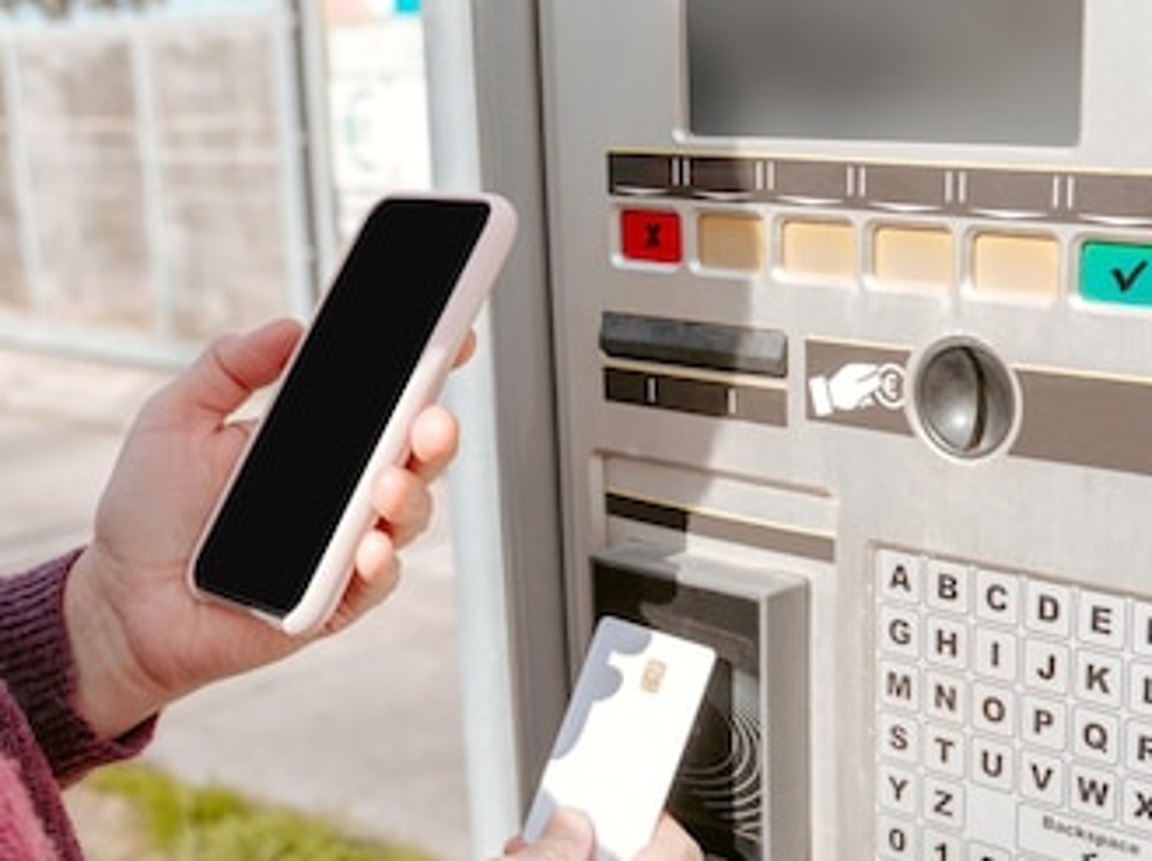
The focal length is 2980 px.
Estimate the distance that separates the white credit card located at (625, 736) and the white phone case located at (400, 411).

13.0 cm

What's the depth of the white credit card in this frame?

96.8 cm

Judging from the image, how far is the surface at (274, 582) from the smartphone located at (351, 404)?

6.2 cm

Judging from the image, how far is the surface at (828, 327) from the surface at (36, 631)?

31.6 cm

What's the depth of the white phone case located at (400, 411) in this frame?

92.2 cm

